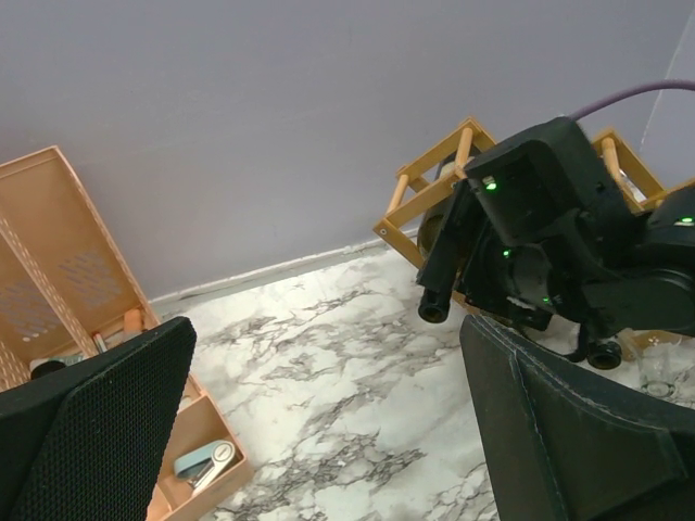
What distance separates the spot at column 50, row 130 from the camera, in cm? -> 52.6
What distance separates the spot at column 88, row 122 from the camera, in cm? -> 53.3
What distance separates the spot at column 304, row 98 from the camera, in cm? -> 59.3
What distance separates the spot at column 416, row 73 from the camera, in cm? -> 61.9
What distance separates the spot at column 471, row 224 from the camera, in cm? -> 40.8
What distance separates the spot at column 417, row 435 from the camera, in cm? -> 52.1
